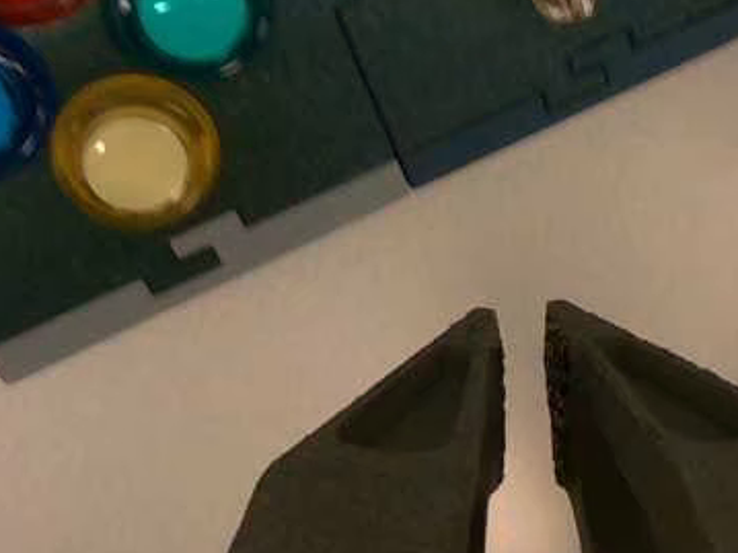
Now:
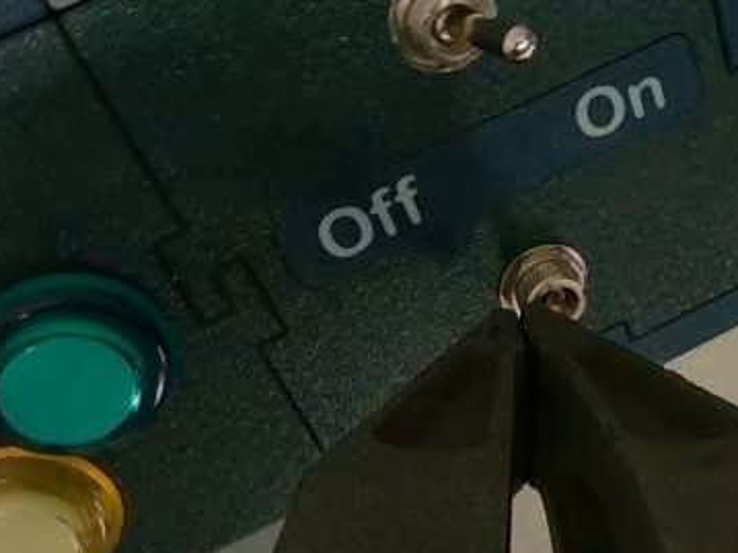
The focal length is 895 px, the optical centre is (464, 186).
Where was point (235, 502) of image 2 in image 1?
[309, 160]
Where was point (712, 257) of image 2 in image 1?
out of view
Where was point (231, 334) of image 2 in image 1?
out of view
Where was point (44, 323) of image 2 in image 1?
out of view
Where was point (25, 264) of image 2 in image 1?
out of view
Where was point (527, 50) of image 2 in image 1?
out of view
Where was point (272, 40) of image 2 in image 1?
out of view
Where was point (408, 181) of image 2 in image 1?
out of view
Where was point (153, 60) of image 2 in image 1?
out of view
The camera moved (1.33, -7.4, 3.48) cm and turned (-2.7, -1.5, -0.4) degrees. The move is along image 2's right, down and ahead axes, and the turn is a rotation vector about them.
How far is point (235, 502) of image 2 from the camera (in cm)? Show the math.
Same point in image 1: (309, 160)
Lens distortion: small
Corrected for the turn = (309, 160) rotated by (2.7, 1.5, 0.4) degrees = (333, 117)
Parallax in y = 117 − 502 = -385 px
Pixels from centre = 117 − 186 = -69 px
Depth = (focal length × move down − pixels from centre × move ahead) / parallax = (895 × (-7.4) − (-69) × 3.48) / (-385) = (-6623 − (-240.12)) / (-385) = -6382.88 / (-385) = 16.6 cm
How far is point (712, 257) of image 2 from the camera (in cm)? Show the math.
Same point in image 1: out of view, so can't triangulate
Depth ≈ 17.4 cm
